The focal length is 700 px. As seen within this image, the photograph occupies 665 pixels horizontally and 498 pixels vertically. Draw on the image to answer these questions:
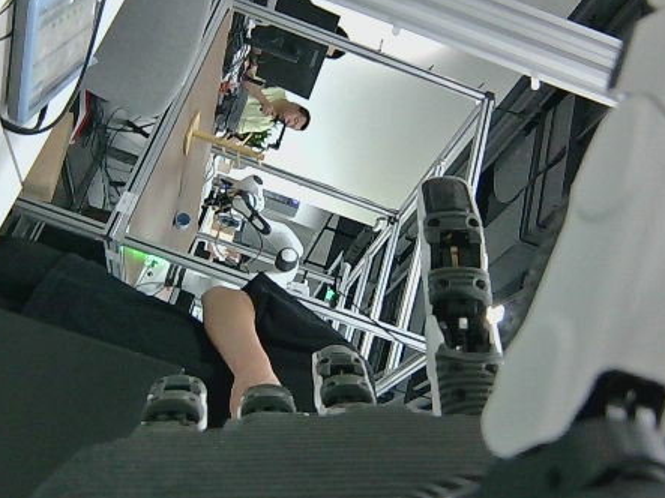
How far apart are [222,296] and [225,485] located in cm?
122.3

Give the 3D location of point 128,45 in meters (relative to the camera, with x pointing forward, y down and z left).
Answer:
(1.658, -0.493, 0.495)

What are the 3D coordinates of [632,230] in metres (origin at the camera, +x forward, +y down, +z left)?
(0.082, -0.002, -0.035)

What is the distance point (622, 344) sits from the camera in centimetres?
8.0

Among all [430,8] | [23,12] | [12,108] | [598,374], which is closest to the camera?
[598,374]

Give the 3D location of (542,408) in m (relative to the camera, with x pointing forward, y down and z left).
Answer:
(0.085, 0.019, -0.025)

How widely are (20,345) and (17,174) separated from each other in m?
0.709

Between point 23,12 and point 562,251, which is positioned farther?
point 23,12

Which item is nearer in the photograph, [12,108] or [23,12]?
[23,12]

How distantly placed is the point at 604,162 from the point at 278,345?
48.97 inches

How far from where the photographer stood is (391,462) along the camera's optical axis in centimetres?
9.9

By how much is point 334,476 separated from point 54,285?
1.167 m

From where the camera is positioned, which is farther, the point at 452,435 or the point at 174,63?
the point at 174,63

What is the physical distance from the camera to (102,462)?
9.8 cm

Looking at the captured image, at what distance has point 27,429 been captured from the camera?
576 mm

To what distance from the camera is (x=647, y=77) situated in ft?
0.286

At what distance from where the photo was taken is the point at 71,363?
592 millimetres

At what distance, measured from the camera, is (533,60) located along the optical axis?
643 mm

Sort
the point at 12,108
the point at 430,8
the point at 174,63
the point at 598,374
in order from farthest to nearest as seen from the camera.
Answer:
1. the point at 174,63
2. the point at 12,108
3. the point at 430,8
4. the point at 598,374

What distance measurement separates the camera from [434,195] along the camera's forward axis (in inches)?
8.55

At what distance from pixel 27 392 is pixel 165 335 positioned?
62.6 cm

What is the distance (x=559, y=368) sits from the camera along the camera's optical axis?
3.32 inches

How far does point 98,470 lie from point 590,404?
6.5 centimetres
